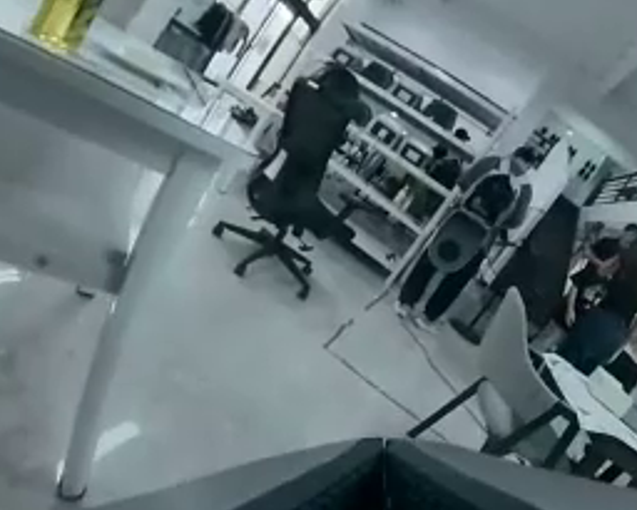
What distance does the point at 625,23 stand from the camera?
201.5 cm

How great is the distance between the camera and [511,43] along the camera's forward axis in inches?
129.15

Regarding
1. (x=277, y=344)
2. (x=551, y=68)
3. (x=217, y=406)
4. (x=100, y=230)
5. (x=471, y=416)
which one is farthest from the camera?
(x=551, y=68)

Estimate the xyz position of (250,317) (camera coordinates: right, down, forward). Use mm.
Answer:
(-306, 274, 1670)

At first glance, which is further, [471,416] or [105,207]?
[471,416]

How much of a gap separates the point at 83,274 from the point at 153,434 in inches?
24.77

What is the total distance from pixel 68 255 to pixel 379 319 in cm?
228.9

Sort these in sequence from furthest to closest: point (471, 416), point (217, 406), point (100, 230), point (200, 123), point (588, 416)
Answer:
point (471, 416) > point (217, 406) > point (588, 416) > point (100, 230) > point (200, 123)

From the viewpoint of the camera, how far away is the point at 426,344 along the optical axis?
2624 mm

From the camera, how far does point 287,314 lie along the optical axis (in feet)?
6.17

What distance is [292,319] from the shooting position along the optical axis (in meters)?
1.88

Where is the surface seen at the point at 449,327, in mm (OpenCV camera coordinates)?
(1225, 692, 3381)

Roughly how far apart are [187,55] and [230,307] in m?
5.63

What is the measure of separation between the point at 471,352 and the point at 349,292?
1346mm

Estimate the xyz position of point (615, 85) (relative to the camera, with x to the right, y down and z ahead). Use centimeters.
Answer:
(281.7, -169.1, 278.2)

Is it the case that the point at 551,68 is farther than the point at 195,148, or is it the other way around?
the point at 551,68

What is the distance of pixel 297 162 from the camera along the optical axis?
183.4 centimetres

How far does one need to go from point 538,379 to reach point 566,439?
20.7 cm

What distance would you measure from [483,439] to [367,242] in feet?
7.25

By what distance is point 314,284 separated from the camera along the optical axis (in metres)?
2.43

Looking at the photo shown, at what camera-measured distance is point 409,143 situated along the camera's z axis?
338.3 centimetres

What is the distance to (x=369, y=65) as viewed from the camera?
348.5 centimetres
